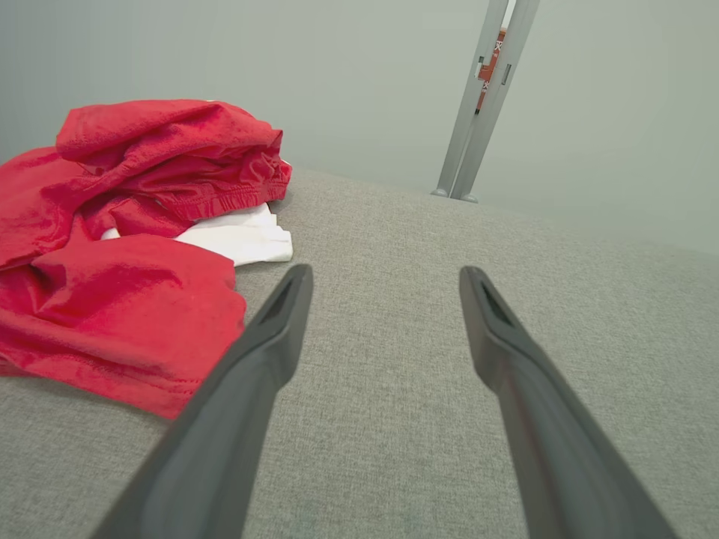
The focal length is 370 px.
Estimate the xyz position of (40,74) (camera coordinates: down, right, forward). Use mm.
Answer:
(-373, -612, 682)

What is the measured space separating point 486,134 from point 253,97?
459mm

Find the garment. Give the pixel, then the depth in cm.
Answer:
[83,247], 21.2 cm

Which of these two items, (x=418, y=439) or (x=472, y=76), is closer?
(x=418, y=439)

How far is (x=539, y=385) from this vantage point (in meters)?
0.072

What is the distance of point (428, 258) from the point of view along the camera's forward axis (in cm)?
32.5

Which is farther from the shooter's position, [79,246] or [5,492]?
[79,246]

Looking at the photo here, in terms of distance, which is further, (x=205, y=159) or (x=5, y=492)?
(x=205, y=159)

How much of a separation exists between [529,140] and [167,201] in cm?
68.0

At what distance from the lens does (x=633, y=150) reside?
69.6cm

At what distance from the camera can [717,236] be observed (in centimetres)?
80.0

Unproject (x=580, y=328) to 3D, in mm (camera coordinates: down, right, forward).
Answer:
(46, 173, 279)

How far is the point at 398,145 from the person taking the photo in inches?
28.95

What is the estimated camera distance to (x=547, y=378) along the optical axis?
7.2 centimetres

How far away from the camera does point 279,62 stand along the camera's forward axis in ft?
2.162

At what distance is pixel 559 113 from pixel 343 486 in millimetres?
745

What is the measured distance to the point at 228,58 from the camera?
660 millimetres

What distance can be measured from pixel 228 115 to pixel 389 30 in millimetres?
493
